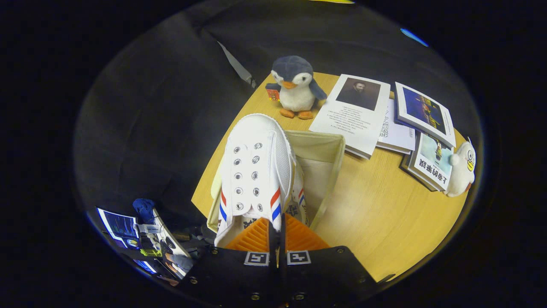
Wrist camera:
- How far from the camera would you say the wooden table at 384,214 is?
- 0.265 metres
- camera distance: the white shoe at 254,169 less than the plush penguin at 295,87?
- yes
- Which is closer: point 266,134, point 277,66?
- point 266,134
